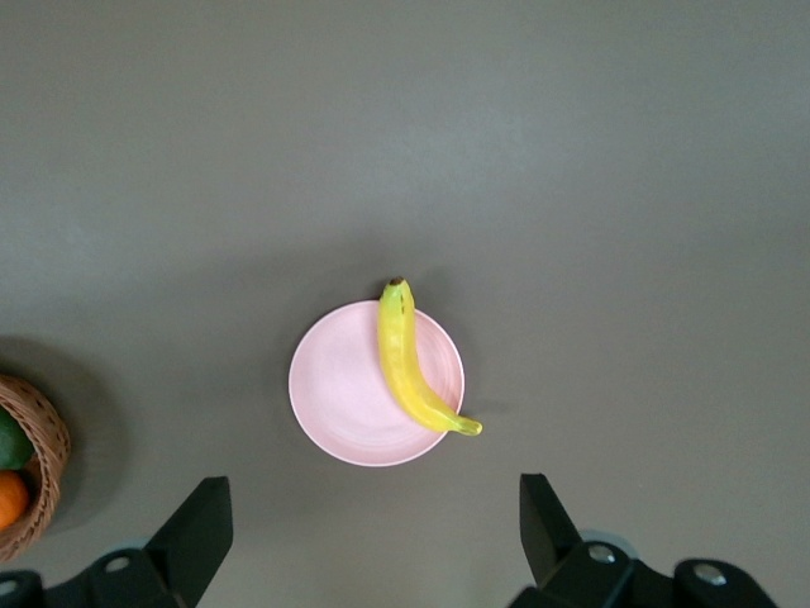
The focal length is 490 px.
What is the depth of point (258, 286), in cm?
54.6
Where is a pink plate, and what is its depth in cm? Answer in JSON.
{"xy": [344, 405], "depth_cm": 57.5}
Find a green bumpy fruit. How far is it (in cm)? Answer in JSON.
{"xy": [15, 443], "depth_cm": 49.9}
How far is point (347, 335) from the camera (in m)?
0.556
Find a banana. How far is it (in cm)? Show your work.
Pixel: (406, 383)
Opposite edges: (380, 300), (447, 430)
Size in the image = √((447 − 380)² + (430 − 300)²) = 146 px
Actual size ≈ 16.6 cm
Distance from the camera = focal length × actual size ÷ size in the image = 490 × 16.6 ÷ 146 = 55.7 cm
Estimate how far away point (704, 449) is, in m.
0.614
